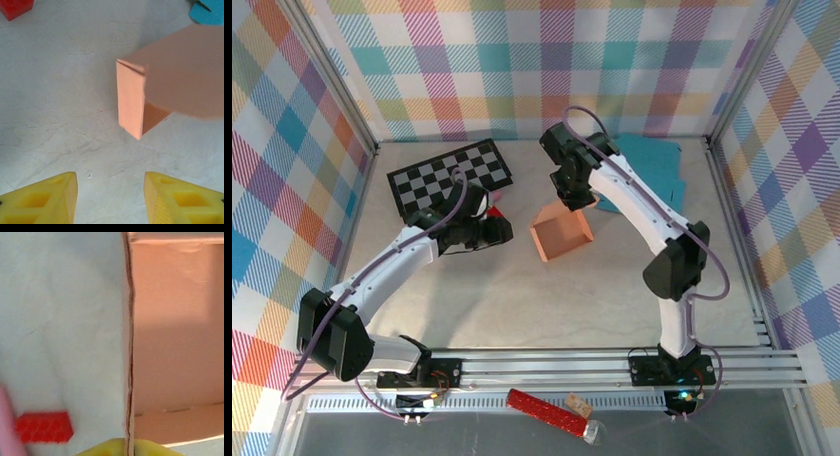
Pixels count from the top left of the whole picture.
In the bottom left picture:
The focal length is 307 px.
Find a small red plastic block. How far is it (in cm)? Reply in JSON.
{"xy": [43, 426], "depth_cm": 34.8}
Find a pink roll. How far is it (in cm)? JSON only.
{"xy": [8, 433], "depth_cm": 36.5}
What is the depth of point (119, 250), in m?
0.274
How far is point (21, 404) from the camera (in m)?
0.375
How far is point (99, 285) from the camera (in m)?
0.291
